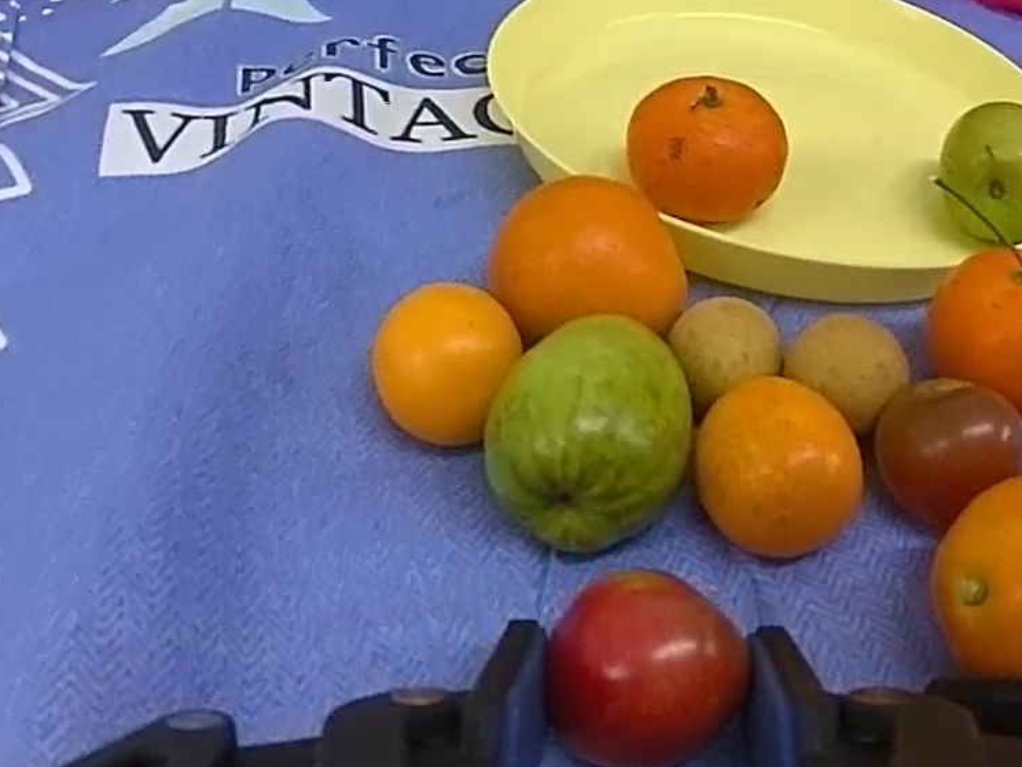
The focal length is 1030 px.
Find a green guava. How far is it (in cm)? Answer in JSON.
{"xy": [589, 432], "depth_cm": 18.6}
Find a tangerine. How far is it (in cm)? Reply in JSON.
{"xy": [705, 149], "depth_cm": 26.2}
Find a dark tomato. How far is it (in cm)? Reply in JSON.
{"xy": [951, 450], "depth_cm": 19.4}
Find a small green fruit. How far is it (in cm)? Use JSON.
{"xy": [1006, 171], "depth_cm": 27.8}
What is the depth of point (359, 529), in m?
0.201
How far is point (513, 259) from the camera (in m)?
0.224
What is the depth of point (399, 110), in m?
0.314
